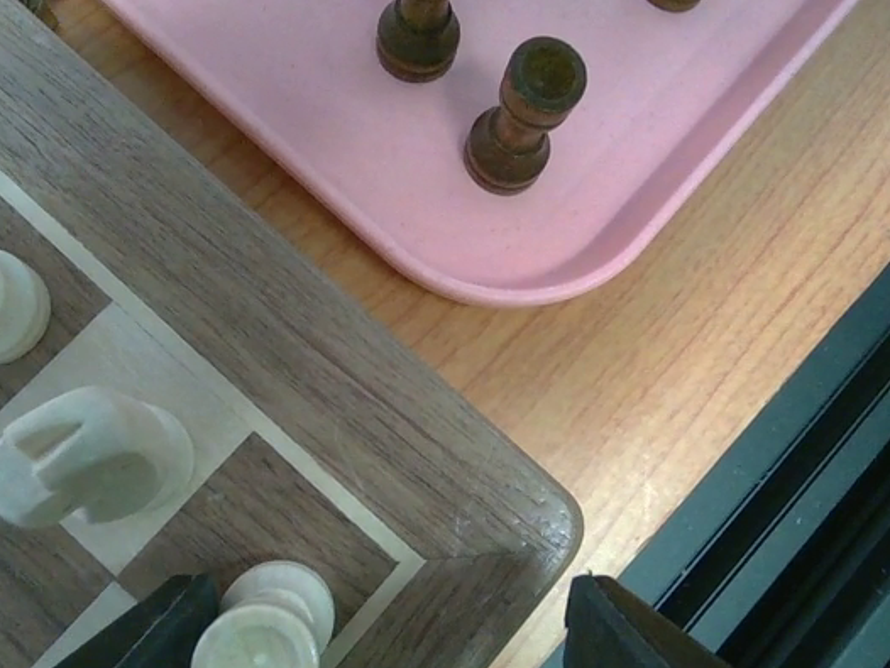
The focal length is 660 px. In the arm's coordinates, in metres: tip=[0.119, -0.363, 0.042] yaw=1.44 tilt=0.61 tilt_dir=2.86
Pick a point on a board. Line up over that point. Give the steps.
Board: at (346, 464)
Going straight down, the gripper lands at: (390, 609)
Error right in the picture ≈ -0.007 m
Error up in the picture ≈ 0.022 m
Picture right, in the arm's axes = (cos(yaw), sin(yaw)) = (cos(1.44), sin(1.44)) = (0.130, 0.991)
Picture up, in the arm's axes = (-sin(yaw), cos(yaw)) = (-0.991, 0.130)
Move = error right × picture right + error up × picture up = -0.007 × (0.130, 0.991) + 0.022 × (-0.991, 0.130) = (-0.023, -0.004) m
New position = tip + move = (0.119, -0.363) + (-0.023, -0.004) = (0.096, -0.367) m
Distance to move = √((-0.023)² + (-0.004)²) = 0.023 m
Lined up before moving (within 0.02 m)? 0.023 ≥ 0.02, so no
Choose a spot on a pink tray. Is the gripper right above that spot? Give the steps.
Pink tray: at (273, 44)
Going straight down, the gripper lands at: (390, 609)
Error right in the picture ≈ -0.022 m
Error up in the picture ≈ 0.109 m
Picture right, in the arm's axes = (cos(yaw), sin(yaw)) = (cos(1.44), sin(1.44)) = (0.130, 0.991)
Picture up, in the arm's axes = (-sin(yaw), cos(yaw)) = (-0.991, 0.130)
Move = error right × picture right + error up × picture up = -0.022 × (0.130, 0.991) + 0.109 × (-0.991, 0.130) = (-0.111, -0.008) m
New position = tip + move = (0.119, -0.363) + (-0.111, -0.008) = (0.008, -0.371) m
Distance to move = √((-0.111)² + (-0.008)²) = 0.111 m
Lined up (within 0.02 m)? 0.111 ≥ 0.02, so no
